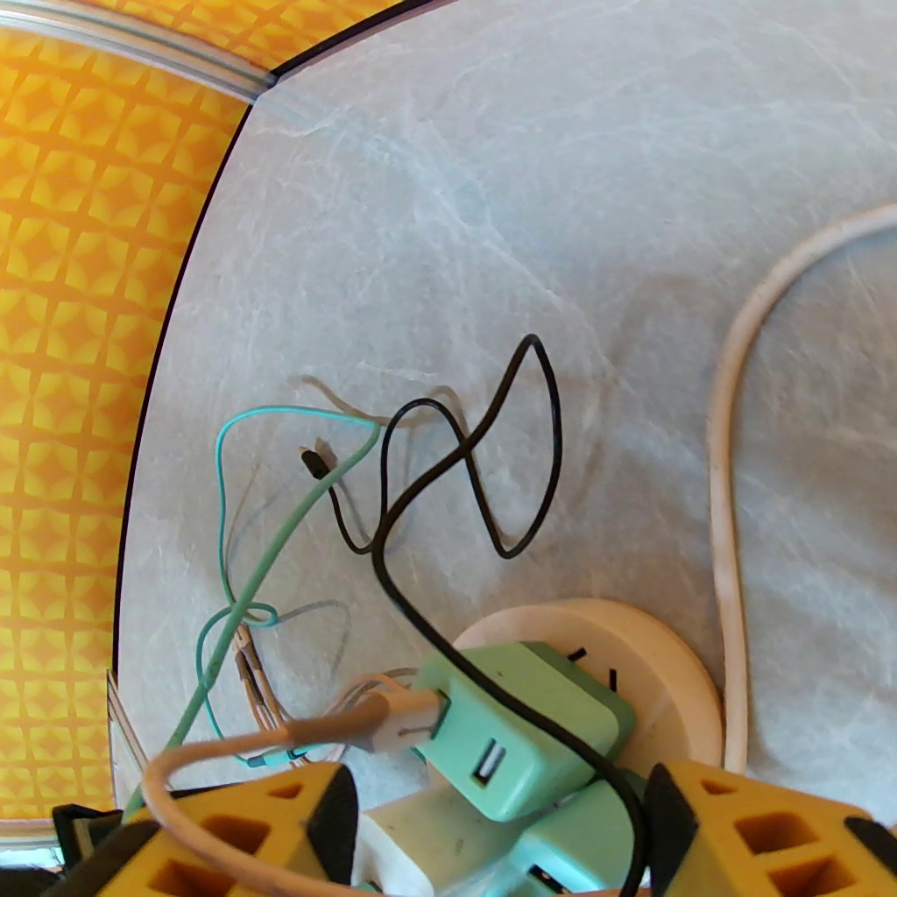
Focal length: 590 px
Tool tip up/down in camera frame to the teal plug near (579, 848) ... down
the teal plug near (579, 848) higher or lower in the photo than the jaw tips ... lower
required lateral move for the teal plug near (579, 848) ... right
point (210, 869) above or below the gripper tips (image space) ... below
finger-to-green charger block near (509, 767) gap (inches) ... 1
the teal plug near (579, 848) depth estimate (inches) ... 4
